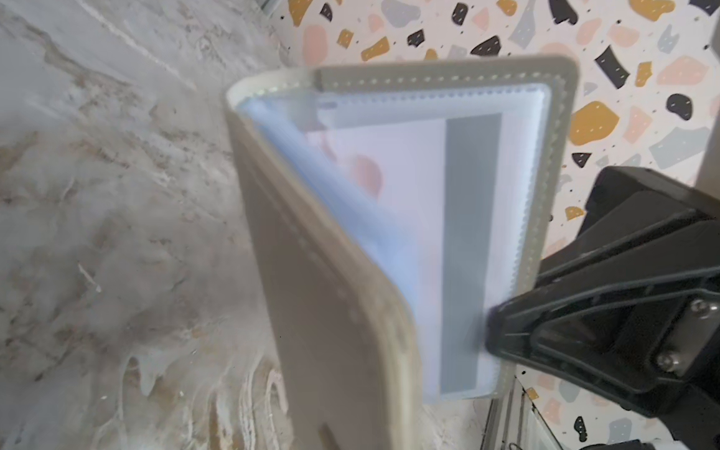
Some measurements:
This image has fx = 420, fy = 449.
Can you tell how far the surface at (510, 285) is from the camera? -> Maybe 0.124 m.
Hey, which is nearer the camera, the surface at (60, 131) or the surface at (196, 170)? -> Looks like the surface at (60, 131).
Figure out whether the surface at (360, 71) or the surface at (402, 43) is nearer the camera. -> The surface at (360, 71) is the nearer one.
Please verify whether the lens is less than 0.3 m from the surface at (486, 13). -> nope
